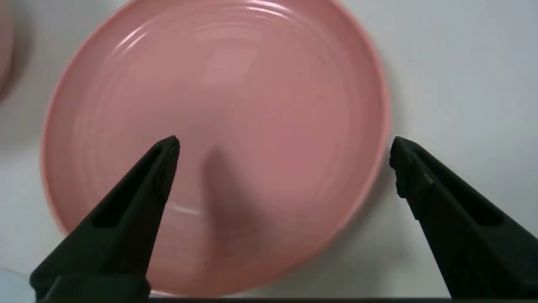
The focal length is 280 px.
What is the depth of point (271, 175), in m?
0.141
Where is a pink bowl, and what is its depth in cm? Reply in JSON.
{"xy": [245, 76], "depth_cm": 15.8}
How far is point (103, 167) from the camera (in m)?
0.155
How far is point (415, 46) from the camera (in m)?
0.149
